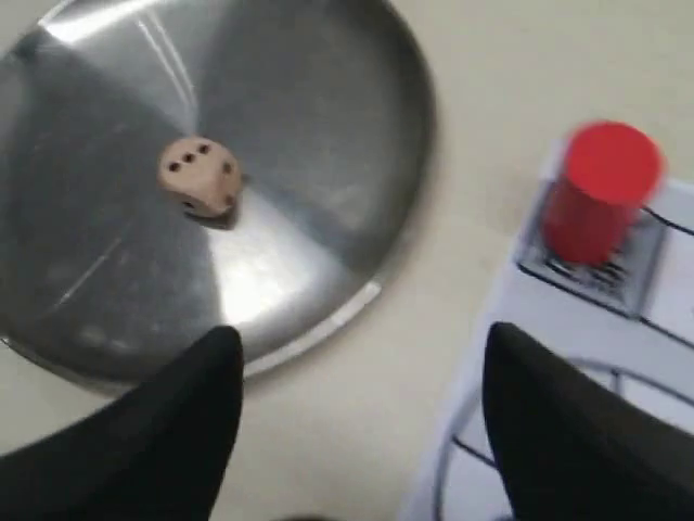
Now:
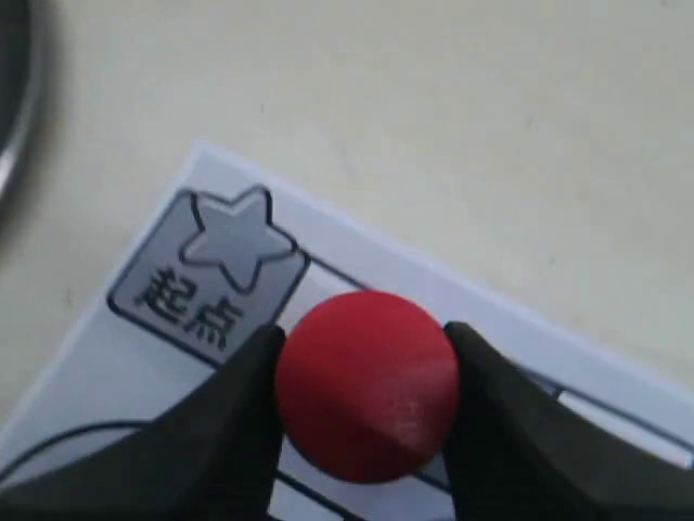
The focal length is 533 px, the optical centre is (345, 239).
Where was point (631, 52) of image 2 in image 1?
out of view
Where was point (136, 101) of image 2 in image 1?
[500, 137]
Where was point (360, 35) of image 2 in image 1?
[658, 79]
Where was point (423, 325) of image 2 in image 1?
moved
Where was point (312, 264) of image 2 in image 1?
[670, 227]
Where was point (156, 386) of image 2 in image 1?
[572, 322]
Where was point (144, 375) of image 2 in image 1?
[560, 314]
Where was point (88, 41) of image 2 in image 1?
[456, 105]
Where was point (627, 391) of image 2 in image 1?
out of view
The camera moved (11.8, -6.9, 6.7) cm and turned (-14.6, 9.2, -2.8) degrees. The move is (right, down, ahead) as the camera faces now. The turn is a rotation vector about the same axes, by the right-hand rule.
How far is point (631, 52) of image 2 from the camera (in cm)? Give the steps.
In image 1: out of view, so can't triangulate
Depth ≈ 21.0 cm
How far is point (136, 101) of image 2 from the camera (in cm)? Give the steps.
In image 1: (500, 137)
Lens distortion: small
With the camera's turn undone = (500, 137) rotated by (14.6, -9.2, 2.8) degrees = (428, -2)
Disparity in x = 428 − 136 = 292 px
Pixels from centre = 428 − 345 = 83 px
Depth = (focal length × move right − pixels from centre × move ahead) ÷ disparity = (533 × 11.8 − 83 × 6.7) ÷ 292 = (6289.4 − 556.1) ÷ 292 = 5733.3 ÷ 292 = 19.6 cm
